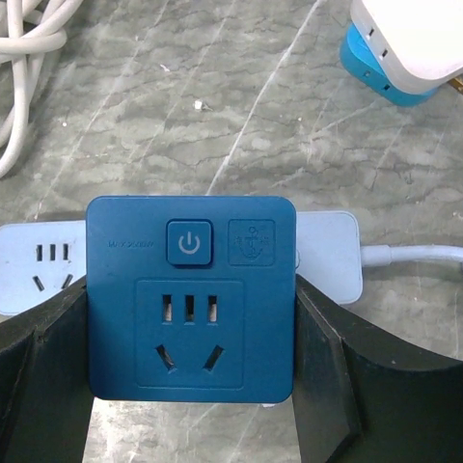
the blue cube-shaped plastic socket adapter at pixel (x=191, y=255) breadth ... 2 in
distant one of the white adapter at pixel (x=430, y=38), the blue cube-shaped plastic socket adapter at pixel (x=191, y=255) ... the white adapter
